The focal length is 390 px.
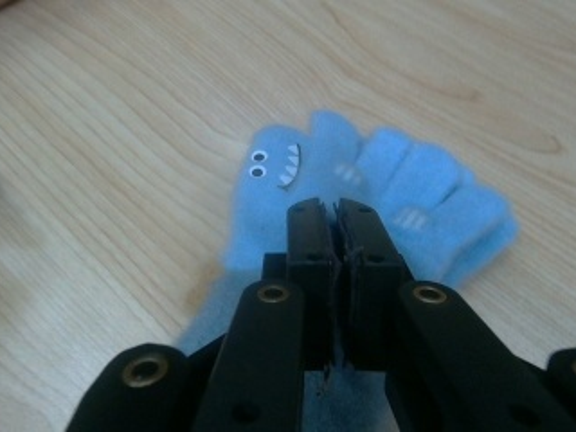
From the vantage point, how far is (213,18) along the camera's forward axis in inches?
8.21

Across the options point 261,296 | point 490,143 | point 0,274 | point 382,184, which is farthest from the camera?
point 490,143

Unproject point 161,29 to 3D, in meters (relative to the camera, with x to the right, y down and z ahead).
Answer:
(-0.067, -0.098, 0.205)

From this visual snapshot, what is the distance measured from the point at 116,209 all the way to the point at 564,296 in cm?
17.6

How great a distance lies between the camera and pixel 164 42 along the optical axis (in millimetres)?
201

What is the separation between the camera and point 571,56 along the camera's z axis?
19.5cm

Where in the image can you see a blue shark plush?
[359,180]

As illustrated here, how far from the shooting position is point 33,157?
171mm

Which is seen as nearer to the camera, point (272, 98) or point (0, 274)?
point (0, 274)

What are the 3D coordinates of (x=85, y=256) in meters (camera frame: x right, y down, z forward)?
(-0.079, 0.016, 0.152)

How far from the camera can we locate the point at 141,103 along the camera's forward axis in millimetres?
184

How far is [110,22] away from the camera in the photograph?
208 millimetres

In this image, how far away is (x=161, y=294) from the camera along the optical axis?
0.476ft

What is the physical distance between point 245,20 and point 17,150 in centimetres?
12.8

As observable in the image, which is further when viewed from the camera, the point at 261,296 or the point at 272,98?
the point at 272,98

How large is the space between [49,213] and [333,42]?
0.509 feet

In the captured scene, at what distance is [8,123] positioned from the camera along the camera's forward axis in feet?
0.588

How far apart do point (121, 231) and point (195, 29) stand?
116 mm
